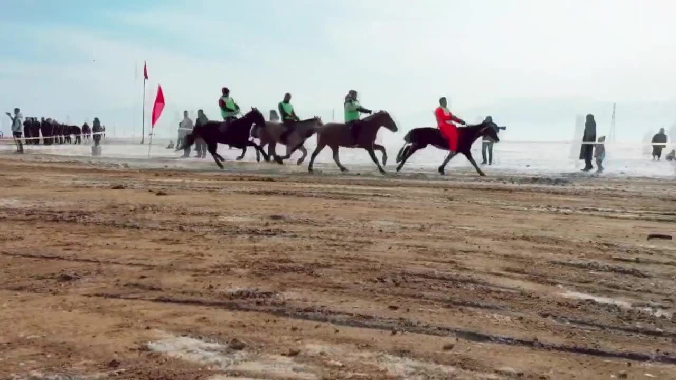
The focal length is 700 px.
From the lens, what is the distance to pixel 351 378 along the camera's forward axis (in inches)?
154

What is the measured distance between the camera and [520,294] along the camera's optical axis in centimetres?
562

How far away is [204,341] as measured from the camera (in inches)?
174

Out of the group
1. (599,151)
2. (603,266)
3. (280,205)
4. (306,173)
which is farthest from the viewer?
(599,151)

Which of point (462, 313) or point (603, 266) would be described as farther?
point (603, 266)

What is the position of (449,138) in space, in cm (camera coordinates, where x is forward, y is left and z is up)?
(1817, -289, 135)

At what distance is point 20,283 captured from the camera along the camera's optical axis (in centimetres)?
563

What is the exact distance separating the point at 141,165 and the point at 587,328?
16.7 metres

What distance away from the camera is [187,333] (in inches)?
178

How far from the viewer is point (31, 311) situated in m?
4.91

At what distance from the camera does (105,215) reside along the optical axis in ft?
28.6

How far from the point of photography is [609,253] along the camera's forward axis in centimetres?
717

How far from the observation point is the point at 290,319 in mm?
4895

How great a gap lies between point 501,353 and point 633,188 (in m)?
11.5

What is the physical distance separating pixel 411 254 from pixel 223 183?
724 cm

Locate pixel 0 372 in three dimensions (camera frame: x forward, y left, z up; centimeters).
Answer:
(379, 182, -98)

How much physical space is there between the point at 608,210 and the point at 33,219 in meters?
8.10

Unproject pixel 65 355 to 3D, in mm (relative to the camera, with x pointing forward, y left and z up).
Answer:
(4086, 1584, -963)

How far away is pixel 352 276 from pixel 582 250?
271 cm

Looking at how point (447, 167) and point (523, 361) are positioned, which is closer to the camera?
point (523, 361)

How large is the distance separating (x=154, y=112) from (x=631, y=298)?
21.5 m

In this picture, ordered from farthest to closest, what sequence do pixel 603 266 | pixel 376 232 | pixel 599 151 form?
pixel 599 151 → pixel 376 232 → pixel 603 266

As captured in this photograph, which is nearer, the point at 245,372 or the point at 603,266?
the point at 245,372
